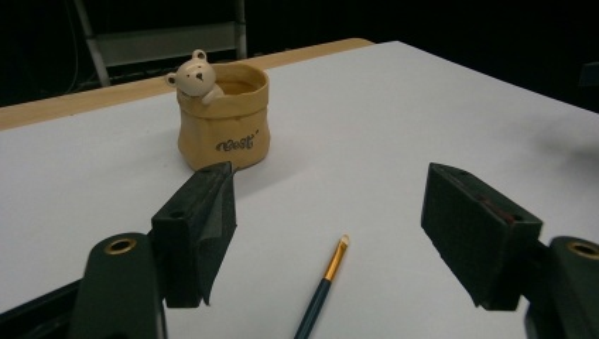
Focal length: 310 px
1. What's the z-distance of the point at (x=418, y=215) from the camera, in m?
About 0.264 metres
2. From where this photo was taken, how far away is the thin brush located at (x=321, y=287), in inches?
About 7.8 inches
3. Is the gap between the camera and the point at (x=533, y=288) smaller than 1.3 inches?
No
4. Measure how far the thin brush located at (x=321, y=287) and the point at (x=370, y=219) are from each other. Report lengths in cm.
About 8.0 centimetres
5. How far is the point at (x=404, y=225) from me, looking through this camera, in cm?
About 25.3 centimetres
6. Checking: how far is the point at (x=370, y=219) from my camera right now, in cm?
About 25.5 centimetres
